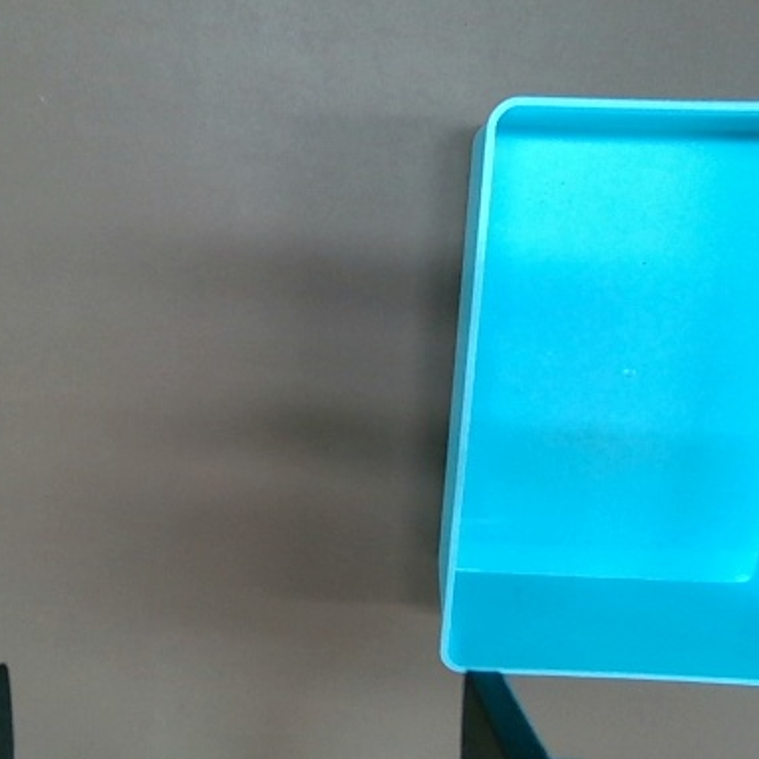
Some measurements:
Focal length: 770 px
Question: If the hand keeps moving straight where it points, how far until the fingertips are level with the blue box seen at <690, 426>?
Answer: about 33.8 cm

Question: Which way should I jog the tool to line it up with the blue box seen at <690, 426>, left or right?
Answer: right

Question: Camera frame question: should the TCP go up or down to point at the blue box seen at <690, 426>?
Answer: up

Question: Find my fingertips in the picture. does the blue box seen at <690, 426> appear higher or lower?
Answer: higher

